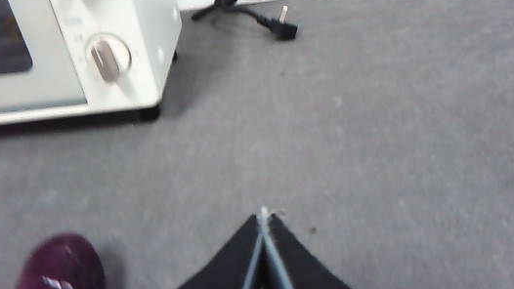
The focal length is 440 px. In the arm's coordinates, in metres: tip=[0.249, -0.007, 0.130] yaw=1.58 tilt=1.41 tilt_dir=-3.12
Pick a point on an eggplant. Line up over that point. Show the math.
Eggplant: at (61, 274)
Going straight down, the gripper lands: below the picture
Offset right in the picture ≈ -0.113 m
Offset up in the picture ≈ 0.066 m
Picture right, in the arm's axes = (cos(yaw), sin(yaw)) = (cos(1.58), sin(1.58)) = (-0.009, 1.000)
Picture up, in the arm's axes = (-sin(yaw), cos(yaw)) = (-1.000, -0.009)
Move = offset right × picture right + offset up × picture up = -0.113 × (-0.009, 1.000) + 0.066 × (-1.000, -0.009) = (-0.065, -0.114) m
Target = tip + move = (0.249, -0.007) + (-0.065, -0.114) = (0.184, -0.121) m
Length of the move = √((-0.065)² + (-0.114)²) = 0.131 m
Lined up to begin with (within 0.02 m)? 0.131 ≥ 0.02, so no
